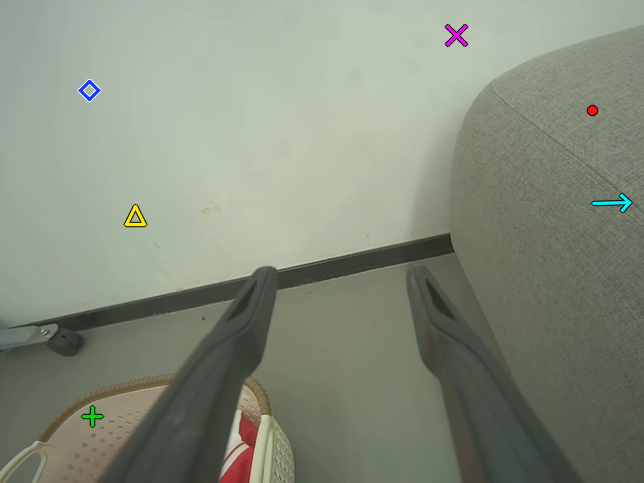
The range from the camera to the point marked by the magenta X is 37.3 centimetres.
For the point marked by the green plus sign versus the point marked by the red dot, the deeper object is the point marked by the green plus sign.
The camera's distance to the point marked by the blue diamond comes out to 44.5 centimetres.
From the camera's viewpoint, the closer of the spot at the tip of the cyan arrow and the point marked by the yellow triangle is the spot at the tip of the cyan arrow.
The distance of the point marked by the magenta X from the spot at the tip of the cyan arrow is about 30.1 centimetres.
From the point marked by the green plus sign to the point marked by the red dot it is 60.1 centimetres.
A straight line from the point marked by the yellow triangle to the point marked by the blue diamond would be 19.2 centimetres long.
